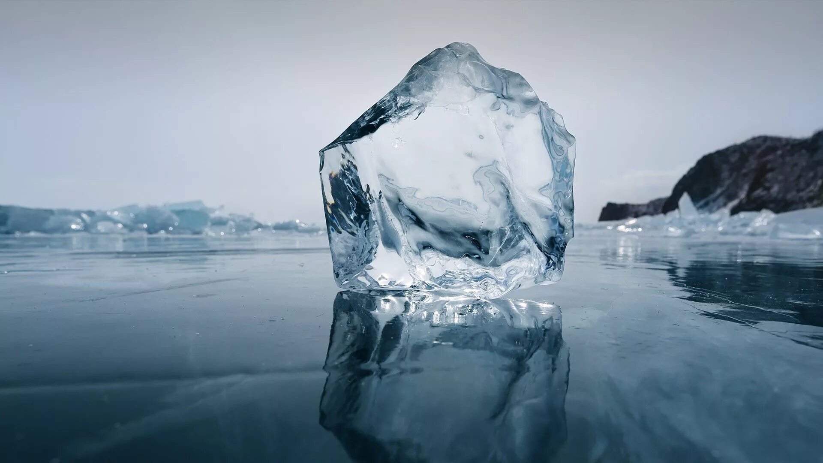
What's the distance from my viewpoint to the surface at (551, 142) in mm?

674 mm.

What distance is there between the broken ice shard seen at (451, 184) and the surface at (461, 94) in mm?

126 mm.

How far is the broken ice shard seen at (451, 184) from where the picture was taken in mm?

644 mm.

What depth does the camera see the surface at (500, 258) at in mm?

659 mm.

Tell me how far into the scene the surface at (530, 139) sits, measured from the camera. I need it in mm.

656 mm.

